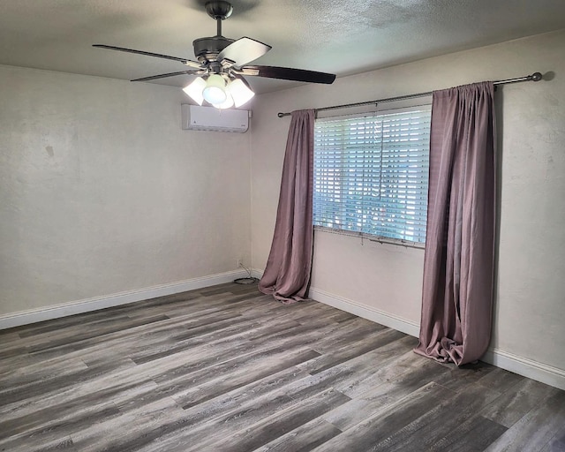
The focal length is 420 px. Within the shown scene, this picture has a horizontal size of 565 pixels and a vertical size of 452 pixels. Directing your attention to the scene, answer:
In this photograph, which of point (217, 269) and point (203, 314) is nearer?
point (203, 314)

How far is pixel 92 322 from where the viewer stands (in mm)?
4012

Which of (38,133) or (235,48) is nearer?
(235,48)

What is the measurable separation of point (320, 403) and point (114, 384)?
143 cm

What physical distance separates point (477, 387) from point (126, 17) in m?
3.24

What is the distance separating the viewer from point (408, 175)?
143 inches

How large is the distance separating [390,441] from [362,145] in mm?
2595

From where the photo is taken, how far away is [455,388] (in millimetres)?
2855

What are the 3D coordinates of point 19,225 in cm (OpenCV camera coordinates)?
(-242, 0, 387)

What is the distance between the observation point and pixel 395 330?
12.6ft

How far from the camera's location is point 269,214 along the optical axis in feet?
17.2

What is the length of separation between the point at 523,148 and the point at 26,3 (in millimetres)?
3182

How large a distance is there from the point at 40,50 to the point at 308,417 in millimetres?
3224

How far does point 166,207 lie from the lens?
4758 millimetres

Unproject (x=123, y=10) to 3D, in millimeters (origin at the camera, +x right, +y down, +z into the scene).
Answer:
(-871, -1180, 2291)

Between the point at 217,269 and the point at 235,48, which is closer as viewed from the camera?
the point at 235,48

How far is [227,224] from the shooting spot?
17.4 ft

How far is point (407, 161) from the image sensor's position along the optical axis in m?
3.62

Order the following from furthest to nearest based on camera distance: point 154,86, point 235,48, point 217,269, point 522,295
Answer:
point 217,269, point 154,86, point 522,295, point 235,48

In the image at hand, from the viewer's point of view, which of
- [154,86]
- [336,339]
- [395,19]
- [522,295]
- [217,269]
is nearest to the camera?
[395,19]

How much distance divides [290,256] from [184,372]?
6.61ft

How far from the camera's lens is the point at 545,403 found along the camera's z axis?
2693 millimetres

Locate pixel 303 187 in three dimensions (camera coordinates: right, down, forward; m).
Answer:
(0.22, -0.42, 4.53)
